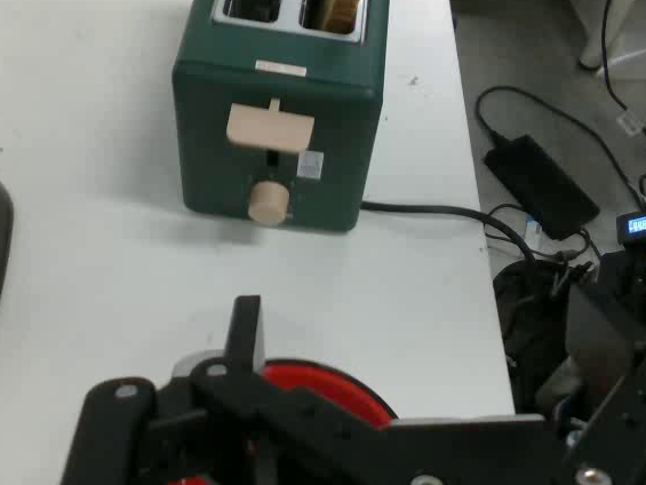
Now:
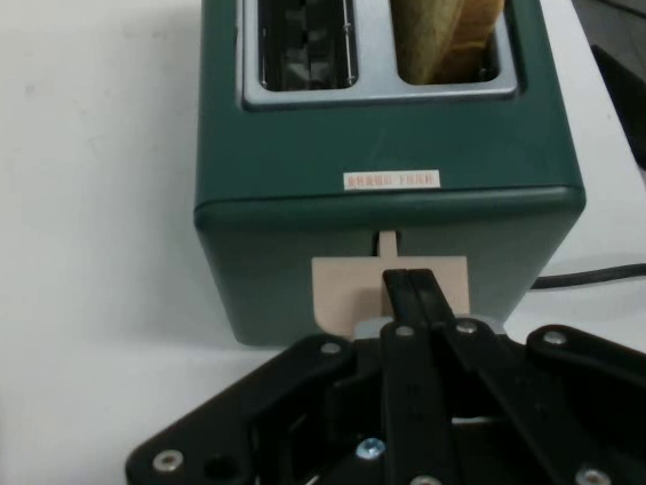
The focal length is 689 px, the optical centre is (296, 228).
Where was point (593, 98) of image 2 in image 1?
[455, 110]
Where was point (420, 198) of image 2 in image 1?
[294, 80]
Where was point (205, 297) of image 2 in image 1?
[168, 180]
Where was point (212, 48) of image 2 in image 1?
out of view
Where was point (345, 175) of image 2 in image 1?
[257, 61]
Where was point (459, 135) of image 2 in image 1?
[322, 55]
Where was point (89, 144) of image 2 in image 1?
[110, 76]
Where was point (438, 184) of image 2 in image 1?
[304, 75]
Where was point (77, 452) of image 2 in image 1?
[64, 252]
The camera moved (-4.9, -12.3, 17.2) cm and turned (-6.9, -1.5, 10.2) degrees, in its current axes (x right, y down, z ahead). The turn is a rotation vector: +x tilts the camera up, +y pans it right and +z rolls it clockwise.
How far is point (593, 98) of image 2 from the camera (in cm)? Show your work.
Same point in image 1: (455, 110)
Lens distortion: small
Corrected for the turn = (455, 110) rotated by (6.9, 1.5, -10.2) degrees = (447, -8)
Parallax in x = 447 − 593 = -146 px
Pixels from centre = 447 − 296 = 151 px
Depth = (focal length × move right − pixels from centre × move ahead) / parallax = (689 × (-4.9) − 151 × 17.2) / (-146) = (-3376.1 − 2597.2) / (-146) = -5973.3 / (-146) = 40.9 cm
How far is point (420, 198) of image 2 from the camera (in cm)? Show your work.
Same point in image 1: (294, 80)
Lens distortion: small
Corrected for the turn = (294, 80) rotated by (6.9, 1.5, -10.2) degrees = (278, -8)
Parallax in y = -8 − 198 = -206 px
Pixels from centre = -8 − 228 = -236 px
Depth = (focal length × move down − pixels from centre × move ahead) / parallax = (689 × (-12.3) − (-236) × 17.2) / (-206) = (-8474.7 − (-4059.2)) / (-206) = -4415.5 / (-206) = 21.4 cm
